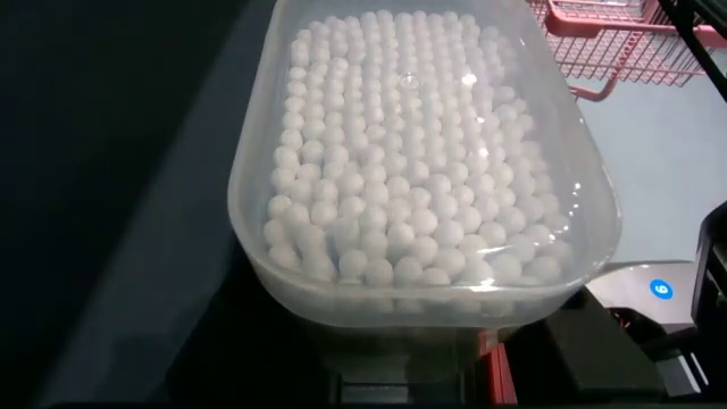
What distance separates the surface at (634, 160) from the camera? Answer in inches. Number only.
51.6
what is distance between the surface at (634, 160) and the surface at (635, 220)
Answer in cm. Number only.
27.8
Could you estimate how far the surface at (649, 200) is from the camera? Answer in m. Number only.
1.212
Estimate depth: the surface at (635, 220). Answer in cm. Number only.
116.1
